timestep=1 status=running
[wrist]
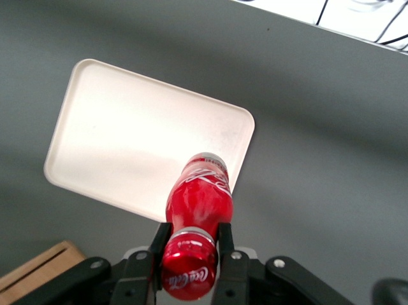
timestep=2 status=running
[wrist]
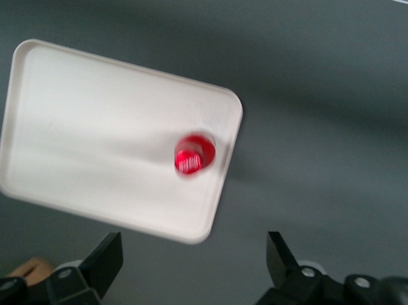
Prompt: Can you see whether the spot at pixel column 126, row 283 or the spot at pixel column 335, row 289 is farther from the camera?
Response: the spot at pixel column 126, row 283

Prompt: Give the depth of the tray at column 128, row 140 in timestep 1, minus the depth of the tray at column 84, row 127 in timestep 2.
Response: 8.7 centimeters

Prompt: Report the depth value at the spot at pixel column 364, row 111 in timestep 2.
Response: roughly 40.5 centimeters

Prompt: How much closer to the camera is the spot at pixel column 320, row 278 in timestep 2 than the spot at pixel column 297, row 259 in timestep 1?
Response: 40.7 centimeters

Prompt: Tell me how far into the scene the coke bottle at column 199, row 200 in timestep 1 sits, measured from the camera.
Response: roughly 15.5 centimeters

